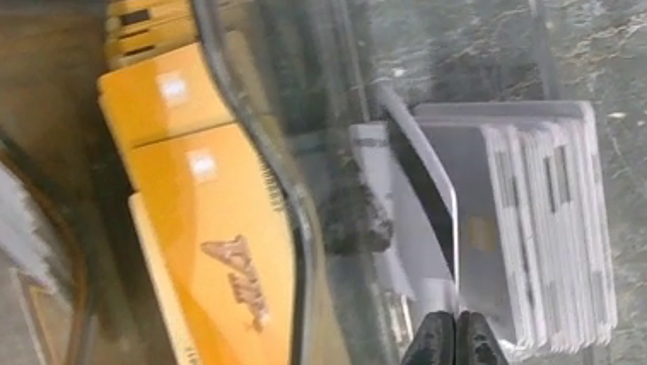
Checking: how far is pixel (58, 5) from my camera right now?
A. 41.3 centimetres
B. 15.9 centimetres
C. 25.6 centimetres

C. 25.6 centimetres

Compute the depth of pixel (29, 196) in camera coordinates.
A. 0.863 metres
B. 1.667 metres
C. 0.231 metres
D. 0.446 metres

C. 0.231 metres

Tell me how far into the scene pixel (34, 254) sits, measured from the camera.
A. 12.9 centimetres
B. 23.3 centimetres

B. 23.3 centimetres

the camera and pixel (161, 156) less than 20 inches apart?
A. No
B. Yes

B. Yes

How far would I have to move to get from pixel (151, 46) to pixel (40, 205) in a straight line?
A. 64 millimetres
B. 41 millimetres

A. 64 millimetres

